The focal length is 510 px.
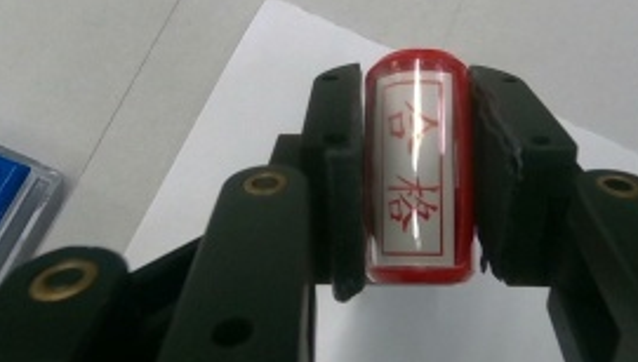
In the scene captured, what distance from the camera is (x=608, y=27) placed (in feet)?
0.564

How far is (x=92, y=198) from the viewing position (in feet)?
0.546

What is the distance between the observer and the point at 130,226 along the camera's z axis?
0.164 meters

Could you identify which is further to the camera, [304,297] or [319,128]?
[319,128]

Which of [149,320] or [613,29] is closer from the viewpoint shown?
[149,320]

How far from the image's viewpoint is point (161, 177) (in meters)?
0.167

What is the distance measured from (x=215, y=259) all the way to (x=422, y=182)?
47 mm

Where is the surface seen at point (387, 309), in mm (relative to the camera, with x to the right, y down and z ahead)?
(21, 39, 155)

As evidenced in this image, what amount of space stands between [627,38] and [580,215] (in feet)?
0.443

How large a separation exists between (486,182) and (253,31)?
4.29 inches

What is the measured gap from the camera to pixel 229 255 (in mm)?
67

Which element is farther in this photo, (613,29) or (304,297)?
(613,29)

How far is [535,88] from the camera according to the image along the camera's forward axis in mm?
167

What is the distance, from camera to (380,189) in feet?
0.331

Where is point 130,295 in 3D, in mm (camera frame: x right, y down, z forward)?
(-24, 14, 69)

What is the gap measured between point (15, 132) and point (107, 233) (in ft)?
0.148

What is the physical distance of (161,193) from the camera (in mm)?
165
